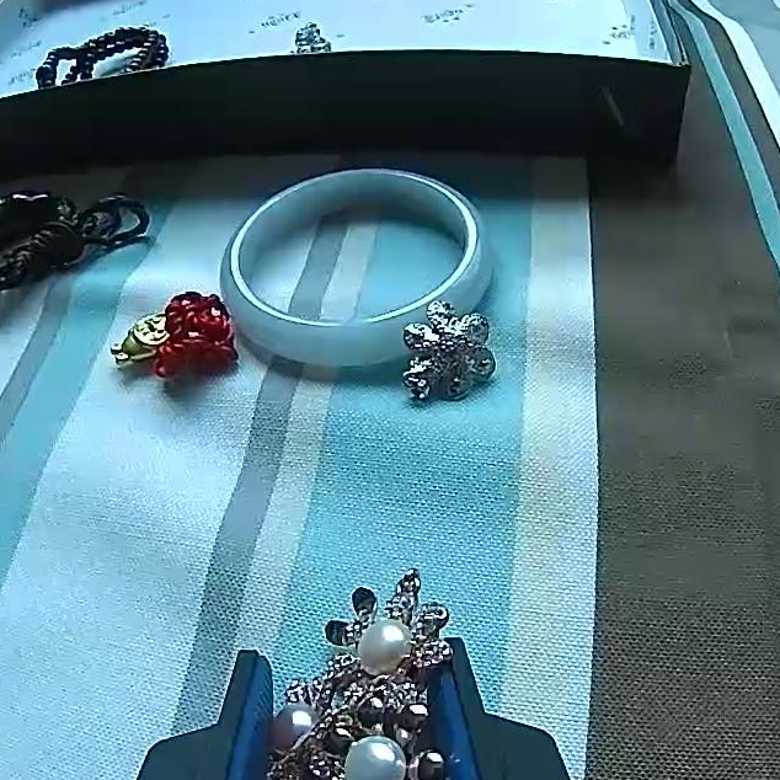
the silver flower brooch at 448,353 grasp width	2 centimeters.
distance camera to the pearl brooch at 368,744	10 centimeters.
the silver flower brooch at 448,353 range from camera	16 centimeters.
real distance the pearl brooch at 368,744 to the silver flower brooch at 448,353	9 centimeters.
